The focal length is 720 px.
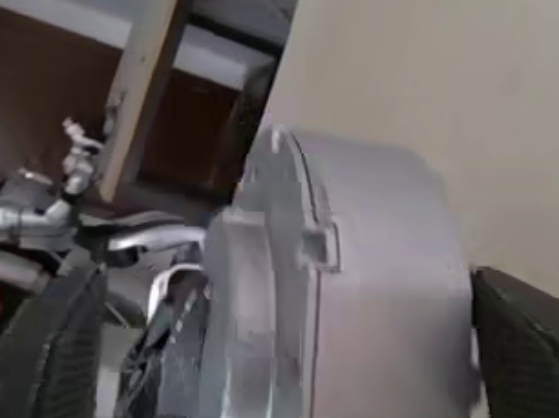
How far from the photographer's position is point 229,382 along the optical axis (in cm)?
10.4

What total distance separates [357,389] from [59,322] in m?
0.04

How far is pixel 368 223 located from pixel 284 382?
25 millimetres

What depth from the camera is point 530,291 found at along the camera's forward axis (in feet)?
0.32

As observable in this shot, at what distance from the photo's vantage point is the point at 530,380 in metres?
0.09

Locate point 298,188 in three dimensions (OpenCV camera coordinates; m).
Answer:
(0.003, -0.003, 0.103)

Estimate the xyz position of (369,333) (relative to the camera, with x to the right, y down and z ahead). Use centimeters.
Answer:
(1.1, 1.6, 9.5)

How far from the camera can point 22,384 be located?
7.5 cm

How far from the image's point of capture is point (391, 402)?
9.5cm

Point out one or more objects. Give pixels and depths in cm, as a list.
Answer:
- grey casing [335, 347]: 9.3 cm

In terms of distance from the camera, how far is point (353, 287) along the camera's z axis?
95 mm

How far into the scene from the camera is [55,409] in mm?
76

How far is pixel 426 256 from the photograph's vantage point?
10.2cm

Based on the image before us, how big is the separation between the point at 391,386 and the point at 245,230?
1.46 inches

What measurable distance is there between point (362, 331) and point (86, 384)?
0.04 metres
